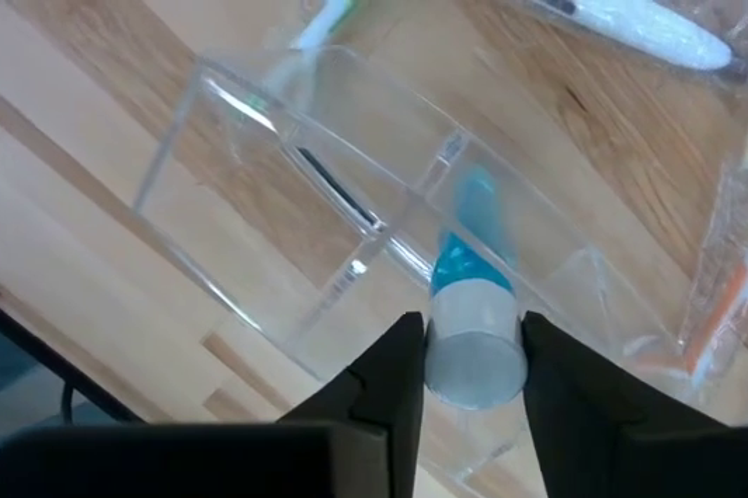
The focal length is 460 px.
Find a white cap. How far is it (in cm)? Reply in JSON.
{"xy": [476, 364], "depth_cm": 9.1}
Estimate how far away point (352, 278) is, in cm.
21.4
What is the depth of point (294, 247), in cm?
21.3
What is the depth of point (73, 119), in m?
0.208
